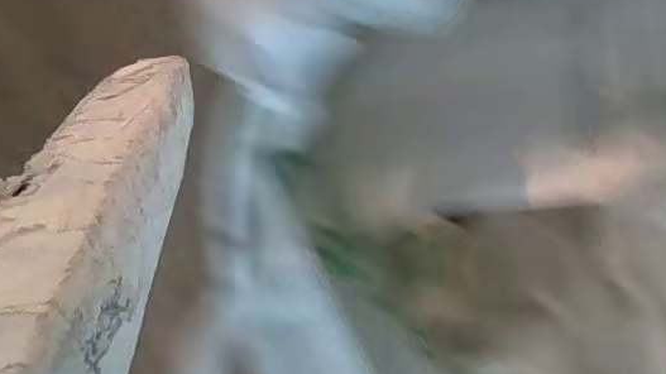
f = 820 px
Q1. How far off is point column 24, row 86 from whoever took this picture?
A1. approx. 0.477 meters

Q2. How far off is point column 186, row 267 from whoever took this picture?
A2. approx. 0.548 meters

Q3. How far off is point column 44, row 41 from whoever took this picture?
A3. approx. 0.467 meters

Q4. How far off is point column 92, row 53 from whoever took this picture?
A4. approx. 0.472 meters

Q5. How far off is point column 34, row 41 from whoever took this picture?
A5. approx. 0.466 meters

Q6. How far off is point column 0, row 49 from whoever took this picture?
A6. approx. 0.466 meters

